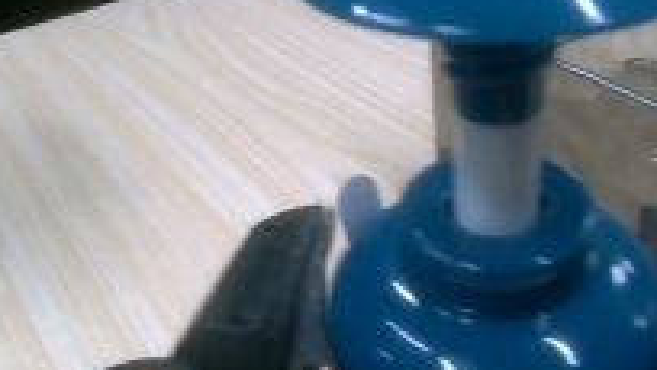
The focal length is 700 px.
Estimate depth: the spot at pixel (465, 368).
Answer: 0.067 m.
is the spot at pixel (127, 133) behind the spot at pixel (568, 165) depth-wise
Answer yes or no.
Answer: yes
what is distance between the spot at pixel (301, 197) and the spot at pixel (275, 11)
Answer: Around 0.211 m.
